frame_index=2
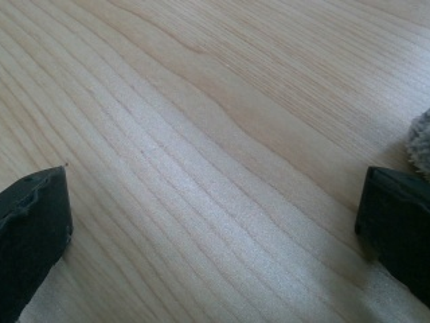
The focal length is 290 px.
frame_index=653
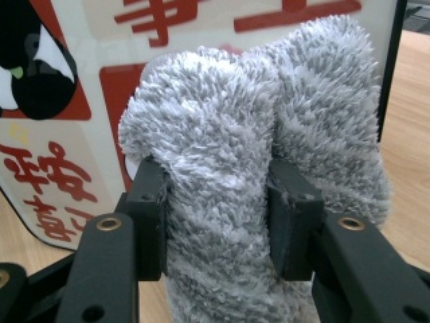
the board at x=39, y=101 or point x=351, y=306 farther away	board at x=39, y=101
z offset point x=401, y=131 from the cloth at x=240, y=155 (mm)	210
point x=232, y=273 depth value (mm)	82
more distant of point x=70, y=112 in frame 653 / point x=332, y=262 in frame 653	point x=70, y=112 in frame 653
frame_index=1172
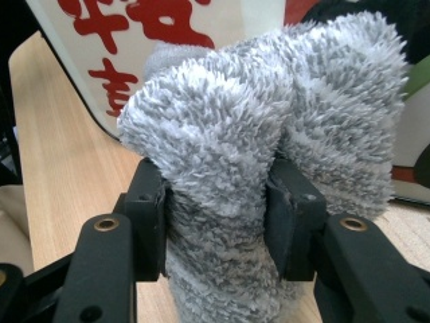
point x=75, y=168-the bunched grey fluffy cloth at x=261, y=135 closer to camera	bunched grey fluffy cloth at x=261, y=135
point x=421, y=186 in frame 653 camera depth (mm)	255
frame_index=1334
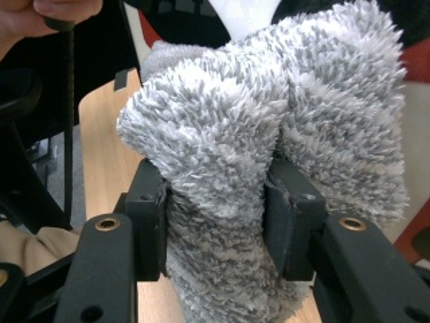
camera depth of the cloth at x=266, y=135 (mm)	84
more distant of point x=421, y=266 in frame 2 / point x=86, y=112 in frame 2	point x=86, y=112 in frame 2
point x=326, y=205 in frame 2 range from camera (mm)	103
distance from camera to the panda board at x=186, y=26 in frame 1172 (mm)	128
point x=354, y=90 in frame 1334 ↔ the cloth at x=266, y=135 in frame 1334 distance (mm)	28
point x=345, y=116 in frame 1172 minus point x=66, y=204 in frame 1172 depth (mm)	-135
